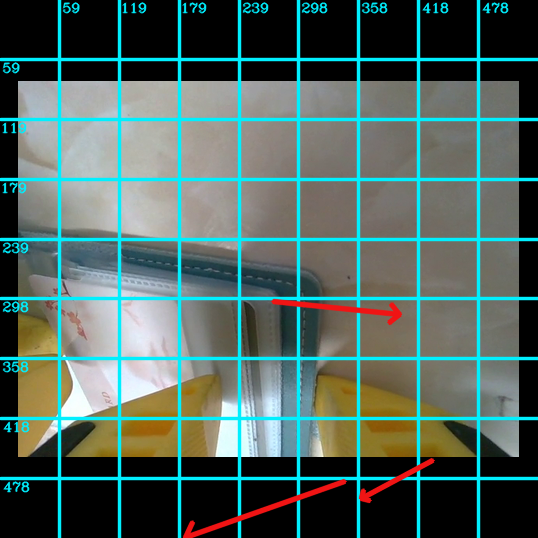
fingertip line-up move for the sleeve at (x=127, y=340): 48mm left, 7mm up
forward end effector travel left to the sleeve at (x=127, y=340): 14mm
